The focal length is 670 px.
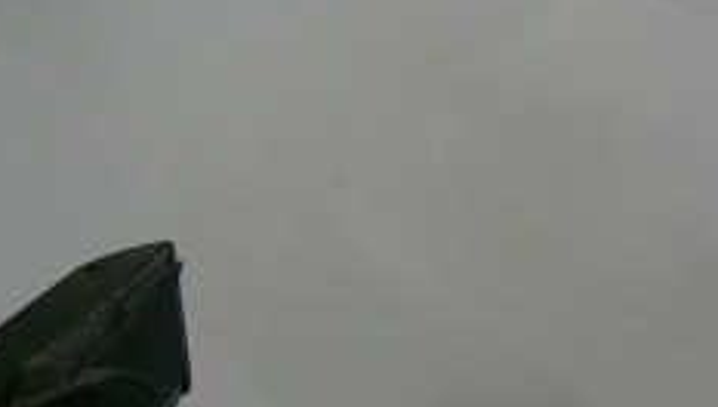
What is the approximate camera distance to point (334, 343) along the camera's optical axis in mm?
173

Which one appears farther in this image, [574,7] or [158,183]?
[574,7]

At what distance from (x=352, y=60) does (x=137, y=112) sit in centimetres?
7.1

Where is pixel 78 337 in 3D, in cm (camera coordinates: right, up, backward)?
(-2.8, -1.4, -7.1)

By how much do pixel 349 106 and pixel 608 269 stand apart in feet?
0.311

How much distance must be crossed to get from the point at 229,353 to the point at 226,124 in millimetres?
76

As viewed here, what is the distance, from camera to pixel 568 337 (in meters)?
0.165

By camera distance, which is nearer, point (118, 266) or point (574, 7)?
point (118, 266)

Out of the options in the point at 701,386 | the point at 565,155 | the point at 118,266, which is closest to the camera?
the point at 118,266

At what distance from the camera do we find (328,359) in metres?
0.171

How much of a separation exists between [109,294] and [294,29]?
17.4 cm

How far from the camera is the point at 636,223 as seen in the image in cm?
18.0

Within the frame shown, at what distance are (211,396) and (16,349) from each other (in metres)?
0.107

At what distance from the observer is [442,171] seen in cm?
19.8

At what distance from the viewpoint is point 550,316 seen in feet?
0.555

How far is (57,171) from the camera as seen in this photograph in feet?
0.706

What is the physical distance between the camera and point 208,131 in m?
0.217

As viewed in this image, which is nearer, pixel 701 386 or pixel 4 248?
pixel 701 386

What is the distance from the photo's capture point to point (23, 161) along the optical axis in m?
0.219

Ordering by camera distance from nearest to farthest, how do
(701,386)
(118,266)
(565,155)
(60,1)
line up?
(118,266), (701,386), (565,155), (60,1)

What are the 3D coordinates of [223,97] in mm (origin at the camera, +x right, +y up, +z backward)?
(-43, 34, -224)

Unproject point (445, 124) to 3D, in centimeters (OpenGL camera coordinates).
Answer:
(2.7, 2.4, -20.7)

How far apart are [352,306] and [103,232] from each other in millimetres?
77
